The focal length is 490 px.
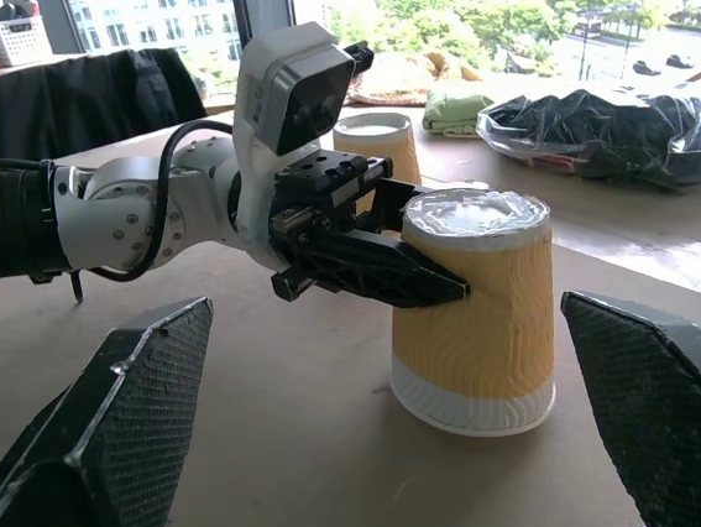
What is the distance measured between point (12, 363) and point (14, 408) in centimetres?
4.3

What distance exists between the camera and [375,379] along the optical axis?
0.788 ft

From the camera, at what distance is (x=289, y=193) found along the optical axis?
9.02 inches

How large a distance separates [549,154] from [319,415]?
11.72 inches

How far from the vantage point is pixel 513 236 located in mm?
182

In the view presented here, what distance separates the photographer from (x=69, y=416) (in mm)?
61

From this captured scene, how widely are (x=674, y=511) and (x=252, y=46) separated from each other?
7.80 inches

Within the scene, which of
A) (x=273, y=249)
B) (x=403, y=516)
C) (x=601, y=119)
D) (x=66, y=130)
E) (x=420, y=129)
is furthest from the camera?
(x=66, y=130)

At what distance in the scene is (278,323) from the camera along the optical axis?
28.4 centimetres

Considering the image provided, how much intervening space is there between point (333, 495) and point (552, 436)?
0.091 meters

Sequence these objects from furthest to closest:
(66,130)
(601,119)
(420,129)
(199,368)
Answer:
(66,130)
(420,129)
(601,119)
(199,368)

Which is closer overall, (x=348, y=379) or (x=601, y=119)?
(x=348, y=379)

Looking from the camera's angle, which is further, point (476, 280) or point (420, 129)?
point (420, 129)

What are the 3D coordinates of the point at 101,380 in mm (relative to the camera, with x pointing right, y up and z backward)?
(-34, -16, -67)

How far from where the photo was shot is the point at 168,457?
79 mm

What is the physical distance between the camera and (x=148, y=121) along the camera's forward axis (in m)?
0.947

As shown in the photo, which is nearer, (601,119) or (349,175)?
(349,175)

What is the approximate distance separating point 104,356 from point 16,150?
39.17 inches

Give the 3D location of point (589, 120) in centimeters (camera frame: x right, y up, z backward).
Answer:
(18.5, 11.1, -38.3)

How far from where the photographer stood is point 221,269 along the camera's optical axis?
343mm

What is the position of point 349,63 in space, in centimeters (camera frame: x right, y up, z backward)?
(-0.1, 8.8, -21.5)

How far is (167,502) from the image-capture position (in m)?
0.077

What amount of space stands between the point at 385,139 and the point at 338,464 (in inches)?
7.73
